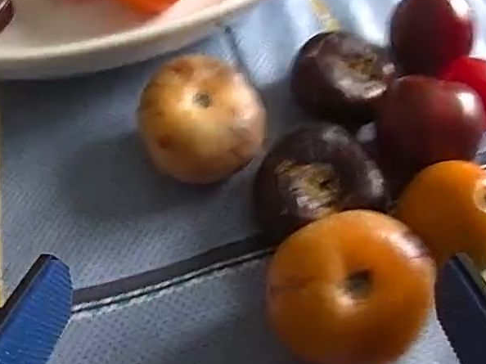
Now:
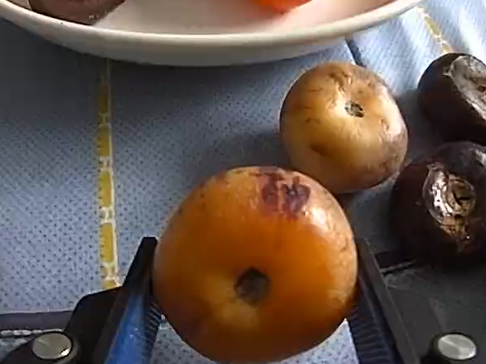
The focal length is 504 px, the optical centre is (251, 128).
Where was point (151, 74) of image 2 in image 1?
[37, 89]
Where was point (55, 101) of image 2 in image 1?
out of view
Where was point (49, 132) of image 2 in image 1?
out of view
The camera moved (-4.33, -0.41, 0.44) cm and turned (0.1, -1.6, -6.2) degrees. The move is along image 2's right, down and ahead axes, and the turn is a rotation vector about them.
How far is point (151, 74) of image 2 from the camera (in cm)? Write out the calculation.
Same point in image 1: (37, 89)
Lens distortion: too large to triangulate
Depth ≈ 19.9 cm
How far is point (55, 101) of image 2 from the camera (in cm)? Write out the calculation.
Same point in image 1: out of view, so can't triangulate
Depth ≈ 18.7 cm
